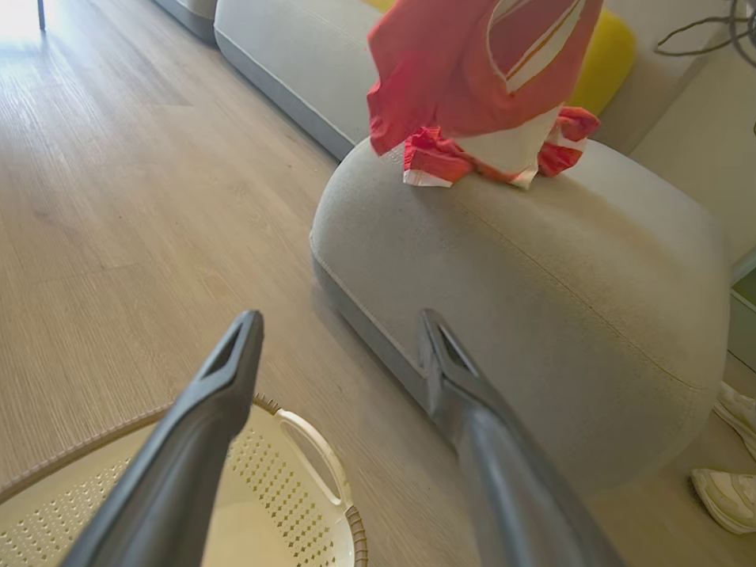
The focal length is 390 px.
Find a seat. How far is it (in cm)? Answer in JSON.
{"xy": [559, 278], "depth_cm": 42.3}
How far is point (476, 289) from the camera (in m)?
0.473
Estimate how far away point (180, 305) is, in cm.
63.2
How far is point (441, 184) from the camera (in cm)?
49.0
